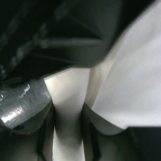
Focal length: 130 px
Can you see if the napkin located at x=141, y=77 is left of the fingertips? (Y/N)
N
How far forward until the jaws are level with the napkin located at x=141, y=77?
7mm
